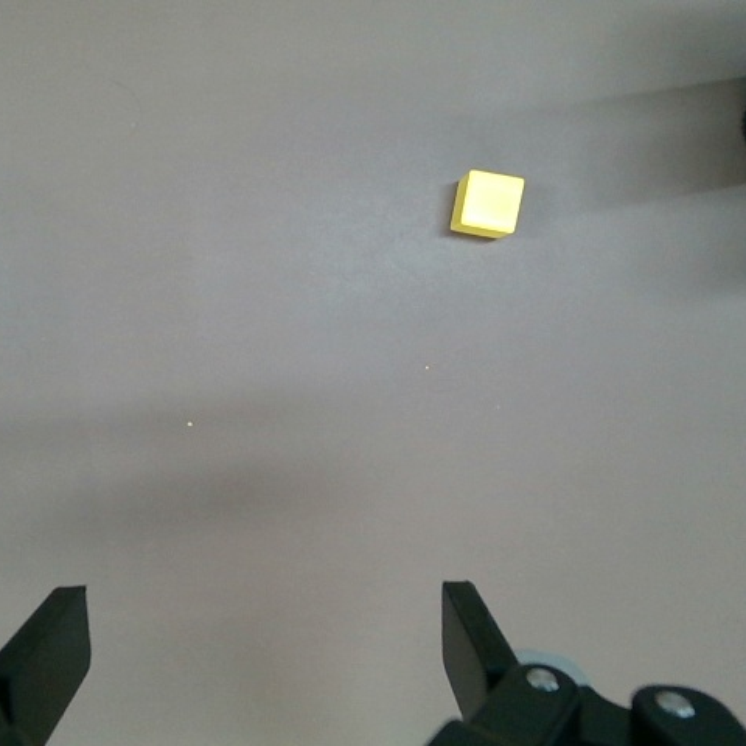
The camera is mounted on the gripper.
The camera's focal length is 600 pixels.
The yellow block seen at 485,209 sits 53 centimeters from the camera.
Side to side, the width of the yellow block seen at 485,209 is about 6 centimeters.
